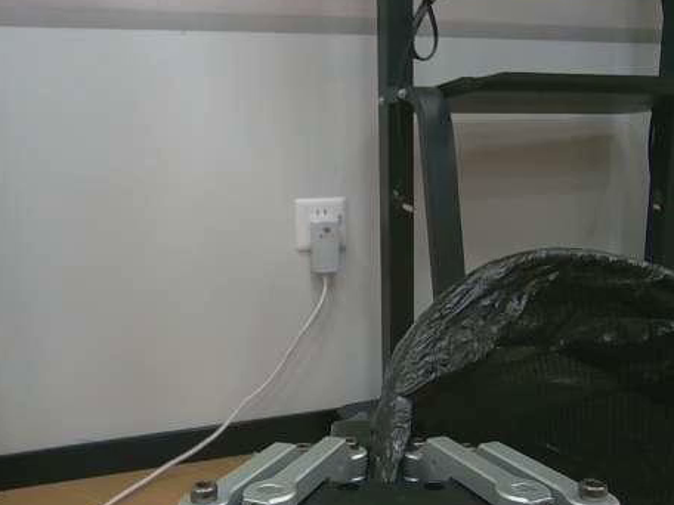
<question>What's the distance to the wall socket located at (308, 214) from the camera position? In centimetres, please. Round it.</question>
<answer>97 centimetres.</answer>
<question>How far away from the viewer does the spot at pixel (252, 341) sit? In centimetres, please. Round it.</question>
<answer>98 centimetres.</answer>
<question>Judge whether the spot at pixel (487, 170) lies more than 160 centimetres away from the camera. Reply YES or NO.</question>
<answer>NO.</answer>
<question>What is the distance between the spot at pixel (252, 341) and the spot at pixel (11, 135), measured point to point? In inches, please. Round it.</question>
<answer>19 inches.</answer>
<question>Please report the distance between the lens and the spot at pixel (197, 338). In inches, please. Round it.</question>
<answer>38 inches.</answer>
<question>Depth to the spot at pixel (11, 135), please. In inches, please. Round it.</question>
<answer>33 inches.</answer>
